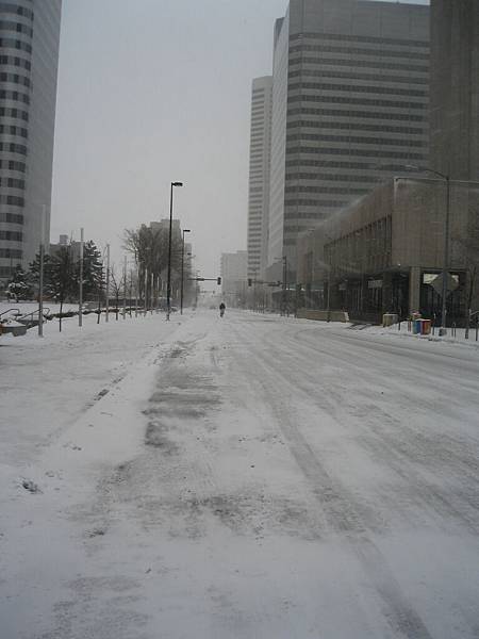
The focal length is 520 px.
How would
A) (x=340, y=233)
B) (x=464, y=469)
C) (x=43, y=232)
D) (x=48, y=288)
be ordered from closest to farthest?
(x=464, y=469)
(x=43, y=232)
(x=340, y=233)
(x=48, y=288)

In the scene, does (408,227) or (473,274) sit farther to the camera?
(408,227)

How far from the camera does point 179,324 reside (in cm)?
3909

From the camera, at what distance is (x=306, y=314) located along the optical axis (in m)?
67.1

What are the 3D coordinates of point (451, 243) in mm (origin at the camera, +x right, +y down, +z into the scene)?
(18224, -6531, 44844)

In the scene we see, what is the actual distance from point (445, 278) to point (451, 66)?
56.4 meters

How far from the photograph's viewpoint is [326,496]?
423cm

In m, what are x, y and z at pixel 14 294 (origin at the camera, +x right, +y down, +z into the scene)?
(-29.94, -3.33, 69.50)

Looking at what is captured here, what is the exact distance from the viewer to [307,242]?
3017 inches

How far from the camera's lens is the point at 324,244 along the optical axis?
2657 inches

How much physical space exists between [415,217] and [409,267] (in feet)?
14.0

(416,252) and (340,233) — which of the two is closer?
(416,252)

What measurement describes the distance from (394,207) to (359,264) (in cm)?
956

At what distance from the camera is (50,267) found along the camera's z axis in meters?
66.6

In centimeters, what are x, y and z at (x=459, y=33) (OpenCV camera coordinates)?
(2934, -3815, 6975)

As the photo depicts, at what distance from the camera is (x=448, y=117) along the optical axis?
7069cm

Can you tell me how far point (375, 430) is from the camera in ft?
21.3

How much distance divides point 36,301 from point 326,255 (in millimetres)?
38813

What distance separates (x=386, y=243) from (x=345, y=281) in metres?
14.5

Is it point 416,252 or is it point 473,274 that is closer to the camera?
point 473,274

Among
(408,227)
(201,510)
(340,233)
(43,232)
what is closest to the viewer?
(201,510)

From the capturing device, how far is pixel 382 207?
157ft

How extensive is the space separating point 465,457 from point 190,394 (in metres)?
4.73
